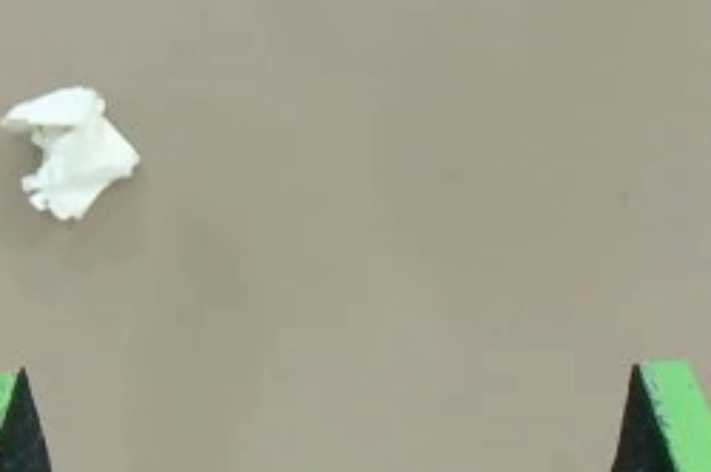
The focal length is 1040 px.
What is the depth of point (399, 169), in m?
0.513
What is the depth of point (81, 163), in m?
0.471
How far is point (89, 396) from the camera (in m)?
0.452
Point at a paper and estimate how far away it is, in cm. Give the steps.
Pixel: (66, 120)
Opposite edges: (34, 100), (98, 198)
Apparent size = √((98 − 34)² + (198 − 100)²) = 117 px
Actual size ≈ 5.5 cm
Depth = focal length × actual size / apparent size = 1040 × 5.5 / 117 = 48.9 cm
